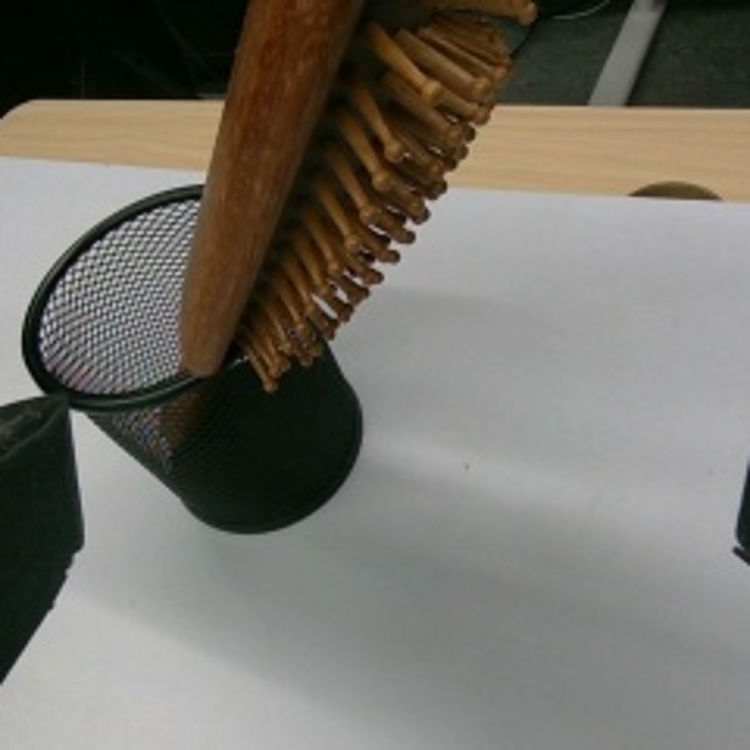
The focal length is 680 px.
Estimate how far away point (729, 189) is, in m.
0.319
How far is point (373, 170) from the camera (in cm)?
9.8
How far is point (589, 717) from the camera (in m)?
0.194
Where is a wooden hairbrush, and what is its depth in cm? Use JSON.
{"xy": [367, 76], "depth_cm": 9.5}
